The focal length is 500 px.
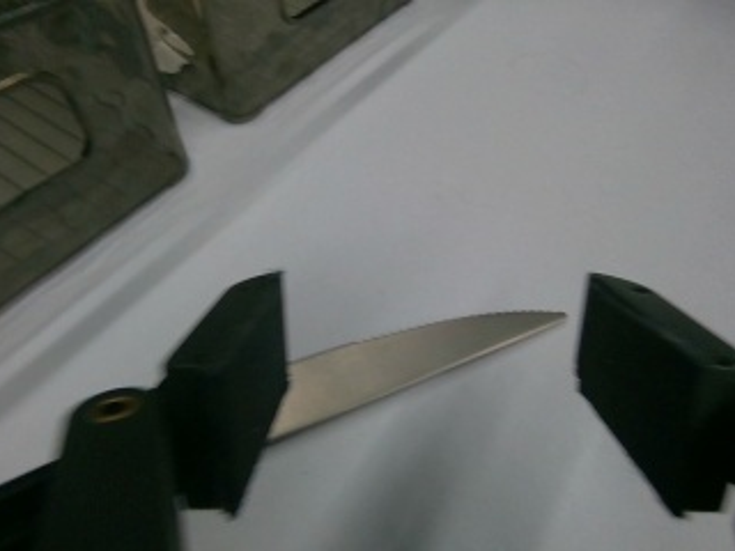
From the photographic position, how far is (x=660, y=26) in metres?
0.283

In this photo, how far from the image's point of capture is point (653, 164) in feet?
0.710

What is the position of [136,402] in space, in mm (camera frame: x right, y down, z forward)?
(-31, 17, 68)

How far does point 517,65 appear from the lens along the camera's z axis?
0.256 m

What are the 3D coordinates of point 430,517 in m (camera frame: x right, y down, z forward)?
(0.017, 0.066, 0.134)

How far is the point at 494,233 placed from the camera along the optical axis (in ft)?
0.630

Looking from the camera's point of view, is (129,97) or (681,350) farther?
(129,97)

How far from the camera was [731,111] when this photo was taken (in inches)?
9.39

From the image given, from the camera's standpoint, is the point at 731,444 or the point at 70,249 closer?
the point at 731,444

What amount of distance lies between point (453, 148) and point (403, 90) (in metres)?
0.045

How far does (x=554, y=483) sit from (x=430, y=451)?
0.119 feet

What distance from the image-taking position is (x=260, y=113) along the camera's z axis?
228 mm

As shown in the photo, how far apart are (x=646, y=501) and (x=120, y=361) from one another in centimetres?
16.3

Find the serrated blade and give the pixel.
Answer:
[409,354]

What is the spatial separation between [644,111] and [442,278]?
148mm

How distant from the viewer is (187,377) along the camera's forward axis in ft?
0.223

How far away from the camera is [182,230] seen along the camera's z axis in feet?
0.624
